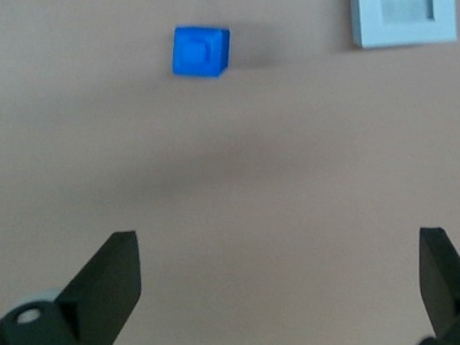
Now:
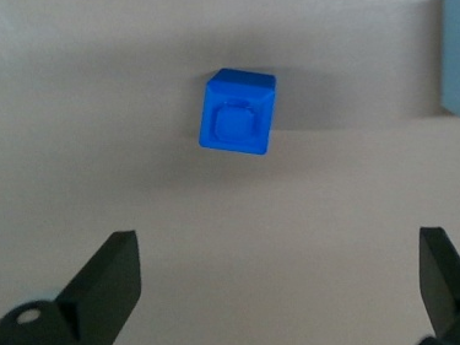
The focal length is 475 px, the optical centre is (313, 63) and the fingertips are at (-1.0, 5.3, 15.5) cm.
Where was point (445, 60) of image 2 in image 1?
[351, 8]
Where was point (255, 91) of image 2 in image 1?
[210, 32]
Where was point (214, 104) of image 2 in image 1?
[180, 43]
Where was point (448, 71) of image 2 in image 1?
[352, 15]
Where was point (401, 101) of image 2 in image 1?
[324, 41]
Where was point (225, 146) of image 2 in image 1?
[190, 72]
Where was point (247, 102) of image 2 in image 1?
[204, 40]
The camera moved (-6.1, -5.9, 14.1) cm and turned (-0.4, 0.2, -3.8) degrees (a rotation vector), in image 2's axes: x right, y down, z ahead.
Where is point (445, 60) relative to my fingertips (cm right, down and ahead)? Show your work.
Match in image 1: (351, 8)
Lens distortion: small
With the camera's turn undone = (351, 8) rotated by (0.4, -0.2, 3.8) degrees = (353, 7)
Parallax in x = 353 - 445 = -92 px
Pixels from centre = 353 - 313 = 40 px
Depth = (focal length × move right - pixels from centre × move ahead) / parallax = (475 × (-6.1) - 40 × 14.1) / (-92) = (-2897.5 - 564) / (-92) = -3461.5 / (-92) = 37.6 cm
Right of the camera = (x - centre x) × depth / focal length = (445 - 313) × 37.6 / 475 = 10.4 cm
Down from the camera = (y - centre y) × depth / focal length = (60 - 63) × 37.6 / 475 = -0.2 cm
Offset = (right, down, depth) - fingertips = (10.4, -0.2, 37.6) - (-1.0, 5.3, 15.5) = (11.4, -5.5, 22.1) cm
Between the fingers? no
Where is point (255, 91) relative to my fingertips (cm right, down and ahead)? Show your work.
Match in image 1: (210, 32)
Lens distortion: small
With the camera's turn undone = (210, 32) rotated by (0.4, -0.2, 3.8) degrees = (211, 22)
Parallax in y = 22 - 91 = -69 px
Pixels from centre = 22 - 63 = -41 px
Depth = (focal length × move down - pixels from centre × move ahead) / parallax = (475 × (-5.9) - (-41) × 14.1) / (-69) = (-2802.5 - (-578.1)) / (-69) = -2224.4 / (-69) = 32.2 cm
Right of the camera = (x - centre x) × depth / focal length = (255 - 313) × 32.2 / 475 = -3.9 cm
Down from the camera = (y - centre y) × depth / focal length = (91 - 63) × 32.2 / 475 = 1.9 cm
Offset = (right, down, depth) - fingertips = (-3.9, 1.9, 32.2) - (-1.0, 5.3, 15.5) = (-2.9, -3.4, 16.7) cm
Between the fingers? no
